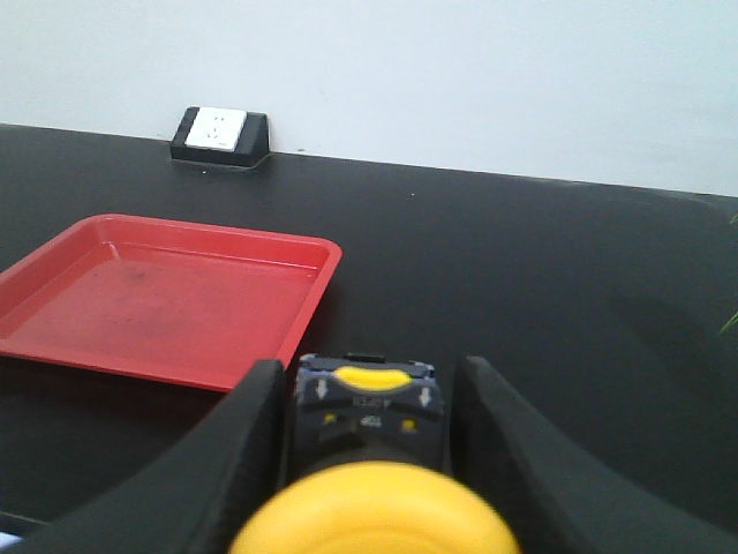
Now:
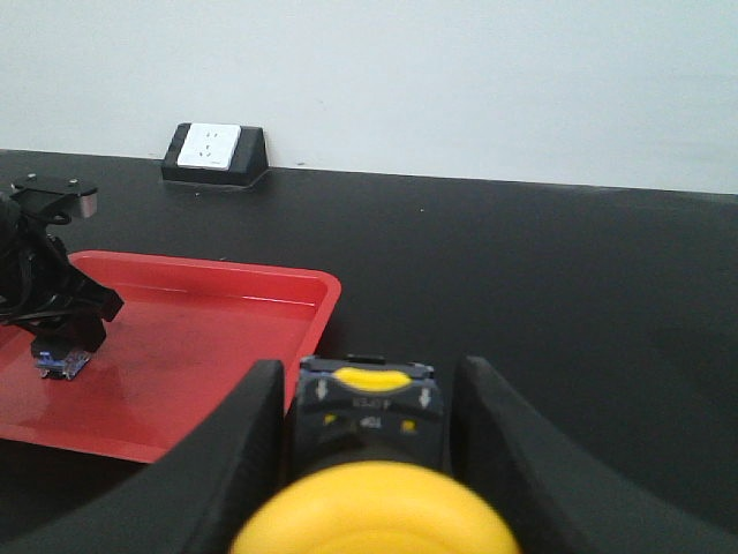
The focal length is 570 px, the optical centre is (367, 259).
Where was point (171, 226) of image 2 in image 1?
[181, 199]
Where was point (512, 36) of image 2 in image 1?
[500, 40]
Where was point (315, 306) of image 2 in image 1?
[316, 270]
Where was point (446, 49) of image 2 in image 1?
[440, 49]
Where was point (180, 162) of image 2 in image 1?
[189, 142]
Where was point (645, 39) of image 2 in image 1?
[618, 49]
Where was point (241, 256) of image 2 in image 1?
[247, 227]
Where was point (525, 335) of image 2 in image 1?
[501, 300]
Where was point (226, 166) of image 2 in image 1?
[232, 148]
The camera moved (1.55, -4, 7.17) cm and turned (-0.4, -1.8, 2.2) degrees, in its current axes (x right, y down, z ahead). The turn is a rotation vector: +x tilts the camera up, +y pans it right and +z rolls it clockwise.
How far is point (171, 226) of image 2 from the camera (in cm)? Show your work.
In image 1: (181, 199)
Lens distortion: small
Corrected for the turn = (181, 199) rotated by (0.4, 1.8, -2.2) degrees = (198, 202)
Disparity in x = 198 - 171 = 27 px
Pixels from centre = 198 - 367 = -169 px
Depth = (focal length × move right - pixels from centre × move ahead) / disparity = (570 × 1.55 - (-169) × 7.17) / 27 = (883.5 - (-1211.73)) / 27 = 2095.23 / 27 = 77.6 cm
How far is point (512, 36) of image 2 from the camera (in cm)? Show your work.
In image 1: (500, 40)
Lens distortion: small
Corrected for the turn = (500, 40) rotated by (0.4, 1.8, -2.2) degrees = (511, 28)
Disparity in y = 28 - 36 = -8 px, too small to triangulate
Estimated depth ≈ 78.9 cm
